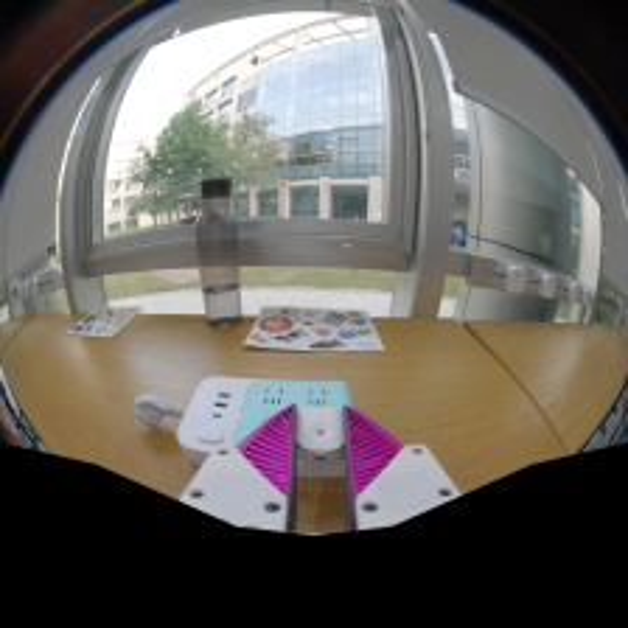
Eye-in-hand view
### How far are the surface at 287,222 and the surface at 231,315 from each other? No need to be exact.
0.22 meters

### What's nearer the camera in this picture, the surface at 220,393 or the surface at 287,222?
the surface at 220,393

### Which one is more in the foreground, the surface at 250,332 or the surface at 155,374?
the surface at 155,374

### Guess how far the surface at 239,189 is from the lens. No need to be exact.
0.46 meters

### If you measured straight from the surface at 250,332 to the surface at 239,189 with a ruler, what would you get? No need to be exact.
0.31 meters

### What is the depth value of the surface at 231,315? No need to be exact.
0.41 meters

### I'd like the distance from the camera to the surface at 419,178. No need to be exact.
0.40 meters

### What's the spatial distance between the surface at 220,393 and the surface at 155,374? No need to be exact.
0.14 meters

